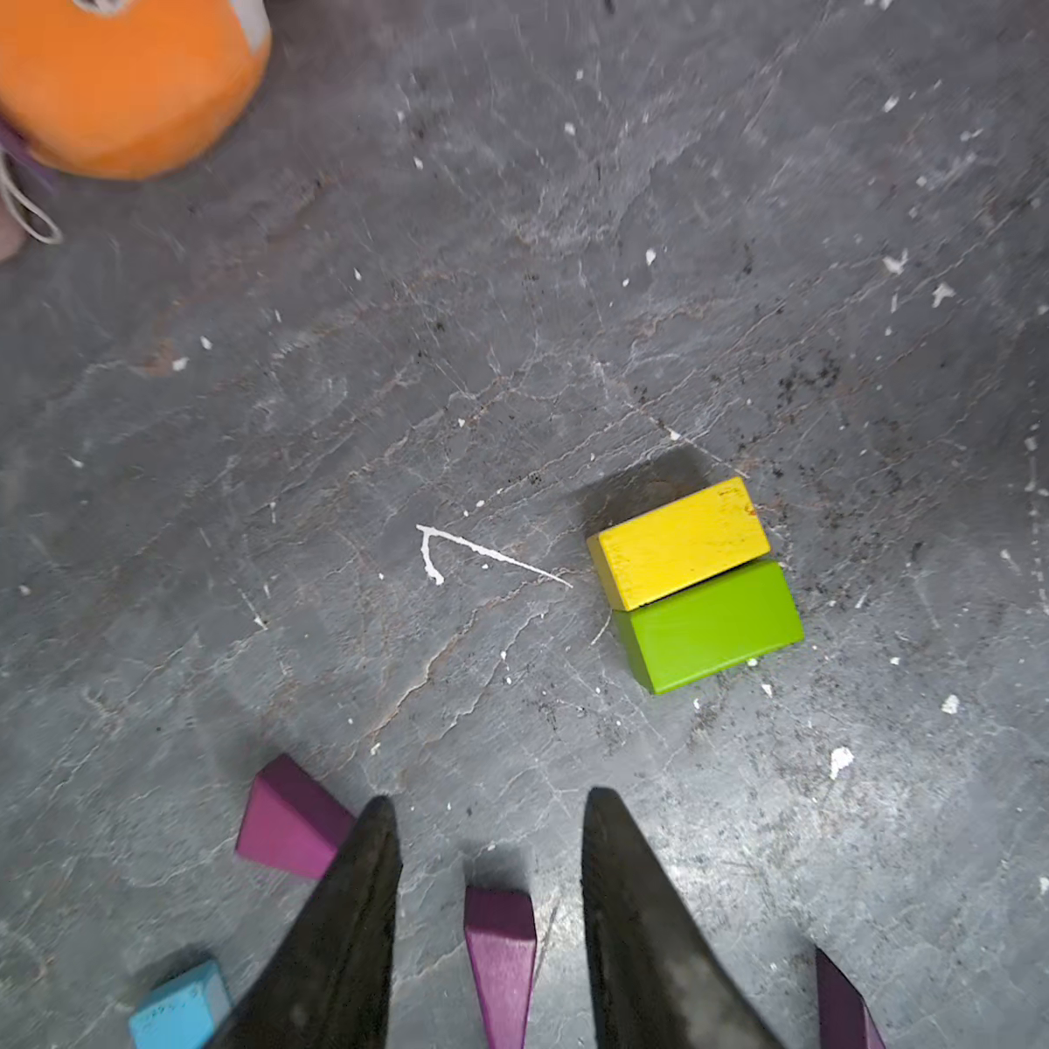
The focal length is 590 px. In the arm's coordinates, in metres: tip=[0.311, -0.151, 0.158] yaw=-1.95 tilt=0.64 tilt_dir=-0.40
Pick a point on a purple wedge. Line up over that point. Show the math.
Purple wedge: at (498, 954)
Where the gripper would land: (485, 698)
Error right in the image ≈ 0.003 m
Error up in the image ≈ -0.075 m
Image right, in the arm's axes = (cos(yaw), sin(yaw)) = (cos(-1.95), sin(-1.95)) = (-0.370, -0.929)
Image up, in the arm's axes = (-sin(yaw), cos(yaw)) = (0.929, -0.370)
Move = error right × image right + error up × image up = 0.003 × (-0.370, -0.929) + (-0.075) × (0.929, -0.370) = (-0.071, 0.025) m
Target = tip + move = (0.311, -0.151) + (-0.071, 0.025) = (0.240, -0.126) m
Length of the move = √((-0.071)² + 0.025²) = 0.075 m
Lined up before moving (within 0.02 m)? 0.075 ≥ 0.02, so no
